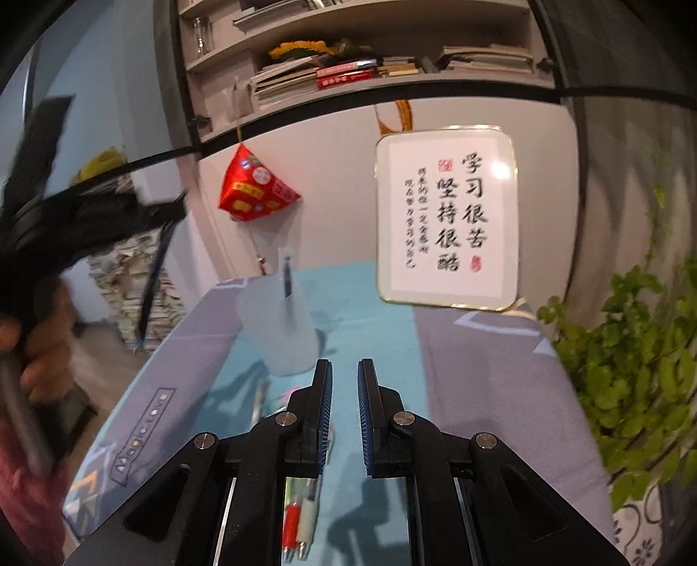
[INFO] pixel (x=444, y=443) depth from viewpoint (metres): 0.063
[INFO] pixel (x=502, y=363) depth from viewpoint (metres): 0.235
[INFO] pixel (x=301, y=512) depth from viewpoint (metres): 0.153
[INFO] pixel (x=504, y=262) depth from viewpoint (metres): 0.286
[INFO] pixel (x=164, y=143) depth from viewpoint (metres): 0.503
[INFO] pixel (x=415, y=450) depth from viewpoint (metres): 0.062
